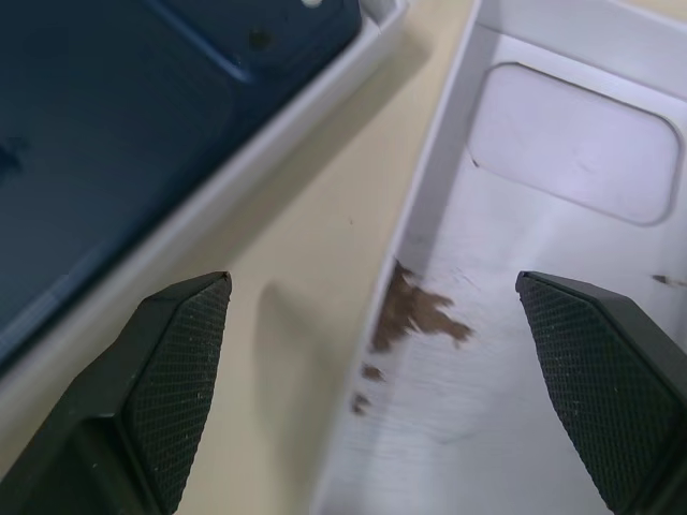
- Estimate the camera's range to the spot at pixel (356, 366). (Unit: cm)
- Roughly 11.9 cm.
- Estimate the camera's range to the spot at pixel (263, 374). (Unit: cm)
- Roughly 11.7 cm.
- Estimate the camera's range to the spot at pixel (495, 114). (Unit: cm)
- Roughly 14.6 cm.
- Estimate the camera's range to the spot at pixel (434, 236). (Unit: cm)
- Roughly 13.1 cm.
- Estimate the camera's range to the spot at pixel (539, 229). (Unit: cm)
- Roughly 13.6 cm.
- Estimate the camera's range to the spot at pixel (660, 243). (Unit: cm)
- Roughly 14.0 cm.
